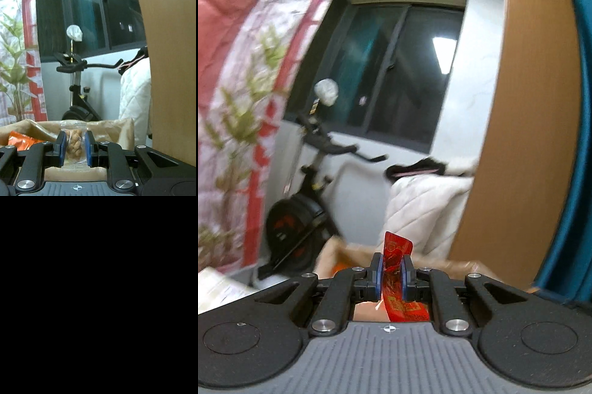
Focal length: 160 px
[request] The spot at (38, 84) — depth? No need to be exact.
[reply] 47 inches.
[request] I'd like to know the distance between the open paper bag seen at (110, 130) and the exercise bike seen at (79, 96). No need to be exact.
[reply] 41 inches.
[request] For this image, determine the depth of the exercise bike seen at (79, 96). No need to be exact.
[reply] 54 inches.
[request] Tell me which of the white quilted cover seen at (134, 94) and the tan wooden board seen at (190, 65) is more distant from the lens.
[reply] The white quilted cover.
